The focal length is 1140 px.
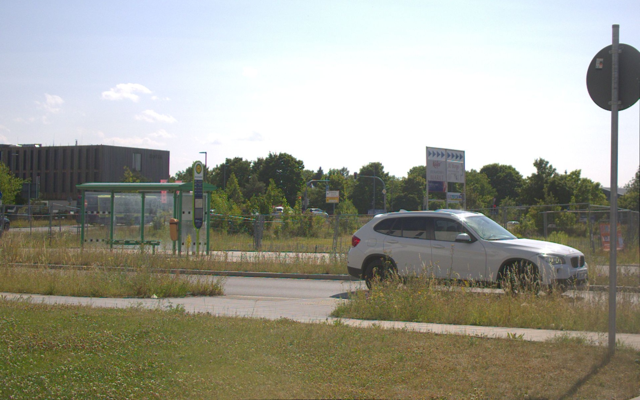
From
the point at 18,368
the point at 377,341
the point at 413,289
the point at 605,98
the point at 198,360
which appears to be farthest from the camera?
the point at 413,289

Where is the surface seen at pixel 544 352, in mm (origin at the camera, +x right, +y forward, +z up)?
(2087, 10502, -1430)

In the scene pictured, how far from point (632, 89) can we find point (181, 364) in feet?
14.9

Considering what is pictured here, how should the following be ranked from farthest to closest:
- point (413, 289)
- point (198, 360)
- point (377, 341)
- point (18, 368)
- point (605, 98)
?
point (413, 289)
point (377, 341)
point (605, 98)
point (198, 360)
point (18, 368)

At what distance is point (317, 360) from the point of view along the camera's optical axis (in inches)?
377

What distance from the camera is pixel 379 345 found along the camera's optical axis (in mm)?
10683

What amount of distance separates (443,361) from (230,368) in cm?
195

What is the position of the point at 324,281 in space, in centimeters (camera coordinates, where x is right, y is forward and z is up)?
(14, 2464, -183)

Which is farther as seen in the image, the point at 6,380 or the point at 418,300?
the point at 418,300

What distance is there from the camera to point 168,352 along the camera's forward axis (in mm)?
9923

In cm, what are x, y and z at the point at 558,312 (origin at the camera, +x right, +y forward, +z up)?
(304, 1445, -147)

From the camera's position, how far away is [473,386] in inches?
341

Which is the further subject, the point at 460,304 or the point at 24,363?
the point at 460,304

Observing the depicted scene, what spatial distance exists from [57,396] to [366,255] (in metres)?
13.8

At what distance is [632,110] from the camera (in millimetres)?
10022

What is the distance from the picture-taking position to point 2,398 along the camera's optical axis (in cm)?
746

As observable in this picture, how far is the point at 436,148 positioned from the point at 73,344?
74.8 ft

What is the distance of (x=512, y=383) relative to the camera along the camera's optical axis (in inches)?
349

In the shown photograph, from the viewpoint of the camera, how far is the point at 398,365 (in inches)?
375

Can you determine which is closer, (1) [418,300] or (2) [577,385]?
(2) [577,385]

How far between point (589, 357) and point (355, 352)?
2.05m

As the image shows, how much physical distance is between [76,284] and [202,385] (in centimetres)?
1162

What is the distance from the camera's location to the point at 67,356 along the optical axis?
9453 mm
